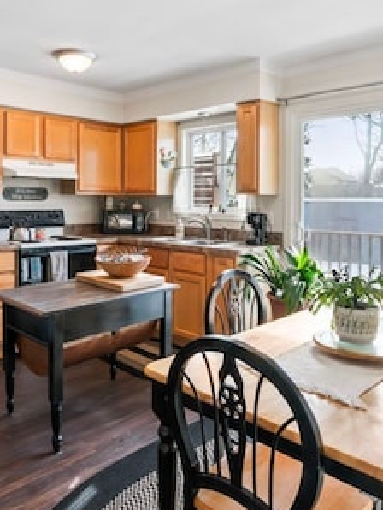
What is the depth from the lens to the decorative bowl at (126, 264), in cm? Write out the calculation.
Opposite edges: (96, 262), (149, 262)
True size across the view ≈ 32.0 cm
Size in pixels = 149 - 96 = 53 px
Focal length ≈ 470 px
Distance from the camera = focal length * true size / size in pixels = 470 * 32.0 / 53 = 283.8 cm
